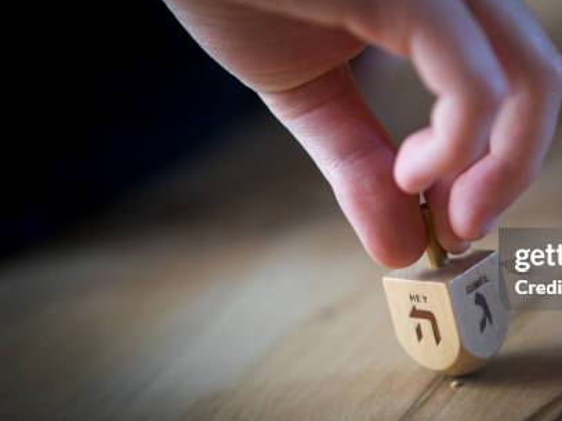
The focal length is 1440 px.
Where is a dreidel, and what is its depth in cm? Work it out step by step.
Pixel: (448, 307)
Edge pixels: (421, 204), (466, 373)
Size in pixels = √((466 - 421)² + (373 - 204)²) = 175 px
True size ≈ 4.3 cm
Distance from the camera = focal length × true size / size in pixels = 1440 × 4.3 / 175 = 35.4 cm
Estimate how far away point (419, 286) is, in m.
0.353
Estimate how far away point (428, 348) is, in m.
0.358
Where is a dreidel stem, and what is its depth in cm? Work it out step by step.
Pixel: (432, 240)
Edge pixels: (424, 203), (438, 268)
Size in pixels = √((438 - 424)² + (268 - 203)²) = 66 px
True size ≈ 1.7 cm
Distance from the camera = focal length × true size / size in pixels = 1440 × 1.7 / 66 = 37.1 cm
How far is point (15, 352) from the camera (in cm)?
41.7
